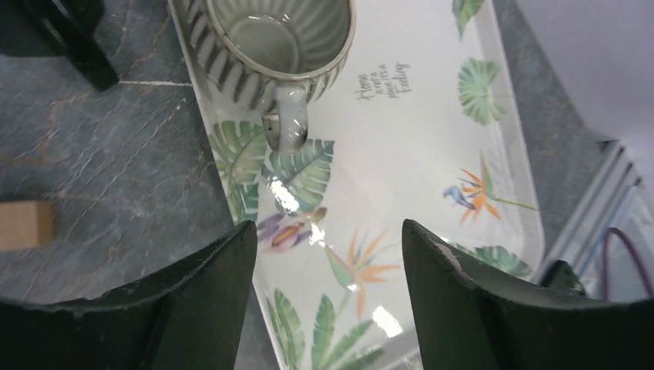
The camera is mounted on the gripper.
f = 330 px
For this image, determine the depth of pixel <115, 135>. 21.8cm
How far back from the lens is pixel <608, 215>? 45.0cm
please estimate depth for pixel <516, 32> 38.7cm
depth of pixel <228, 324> 10.9cm
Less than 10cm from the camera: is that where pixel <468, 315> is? yes
